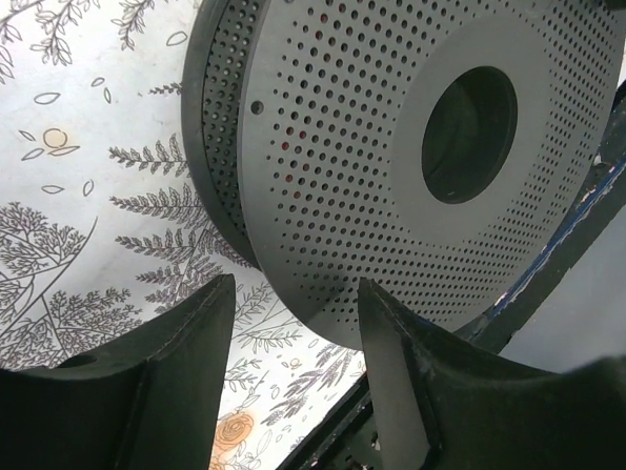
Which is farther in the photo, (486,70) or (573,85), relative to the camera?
(573,85)

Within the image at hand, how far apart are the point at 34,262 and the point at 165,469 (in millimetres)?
122

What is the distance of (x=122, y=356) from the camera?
75mm

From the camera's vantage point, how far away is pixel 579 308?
461 millimetres

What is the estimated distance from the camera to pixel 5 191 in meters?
0.14

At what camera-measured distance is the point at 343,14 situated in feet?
0.39

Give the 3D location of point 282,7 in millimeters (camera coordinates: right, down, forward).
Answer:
(-8, -60, 109)

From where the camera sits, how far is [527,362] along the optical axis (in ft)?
1.46

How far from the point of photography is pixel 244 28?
0.543 feet

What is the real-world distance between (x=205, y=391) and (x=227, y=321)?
33mm

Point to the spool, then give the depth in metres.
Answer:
(350, 160), 0.139 metres

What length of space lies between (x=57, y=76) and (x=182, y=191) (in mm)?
63

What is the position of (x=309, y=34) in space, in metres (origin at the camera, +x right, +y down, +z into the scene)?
(-0.001, -0.057, 0.116)

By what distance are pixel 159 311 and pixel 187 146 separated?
81 millimetres

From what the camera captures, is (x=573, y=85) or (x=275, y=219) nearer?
(x=275, y=219)

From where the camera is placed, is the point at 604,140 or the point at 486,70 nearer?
the point at 486,70

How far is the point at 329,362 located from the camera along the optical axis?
275mm

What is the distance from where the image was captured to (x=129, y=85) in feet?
0.51
